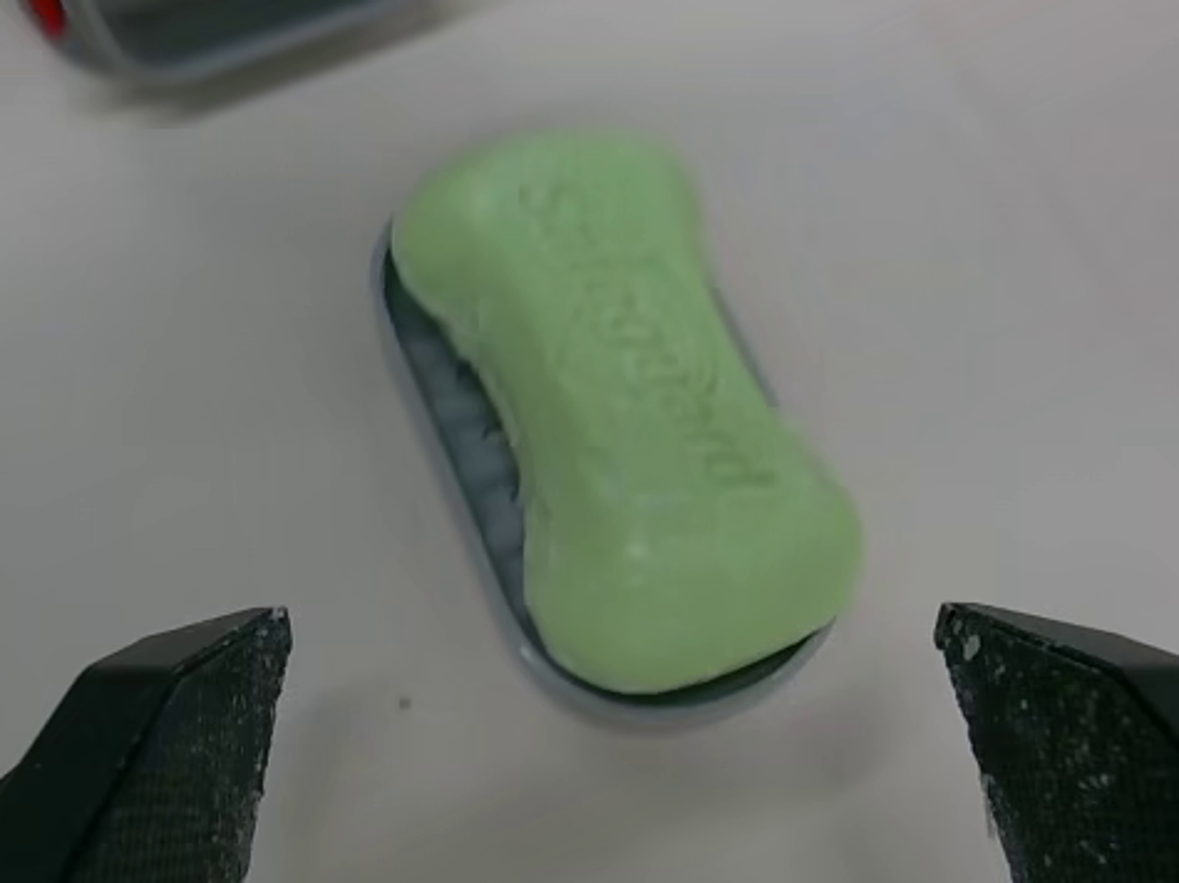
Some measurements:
Query: How long is it, the green soap?
Result: 90 mm.
Query: I'm about to grab the green soap. How wide is it?
Result: 48 mm.
Query: What's the depth of the green soap in this frame?
Result: 135 mm.
